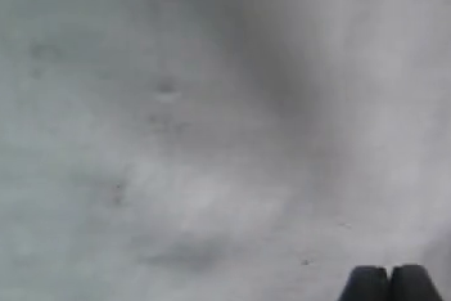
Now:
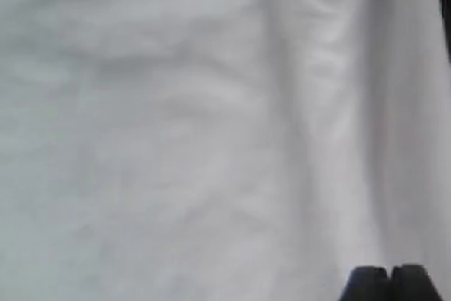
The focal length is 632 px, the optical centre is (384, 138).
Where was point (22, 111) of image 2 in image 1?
out of view
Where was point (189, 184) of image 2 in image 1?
out of view
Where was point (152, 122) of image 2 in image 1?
out of view
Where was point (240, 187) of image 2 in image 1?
out of view
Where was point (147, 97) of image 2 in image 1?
out of view
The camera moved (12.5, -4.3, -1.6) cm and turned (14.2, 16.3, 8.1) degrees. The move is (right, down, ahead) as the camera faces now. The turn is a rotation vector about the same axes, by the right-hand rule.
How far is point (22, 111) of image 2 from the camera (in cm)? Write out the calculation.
In image 1: out of view, so can't triangulate
Estimated depth ≈ 18.1 cm
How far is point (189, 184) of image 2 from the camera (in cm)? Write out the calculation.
In image 1: out of view, so can't triangulate
Estimated depth ≈ 18.9 cm
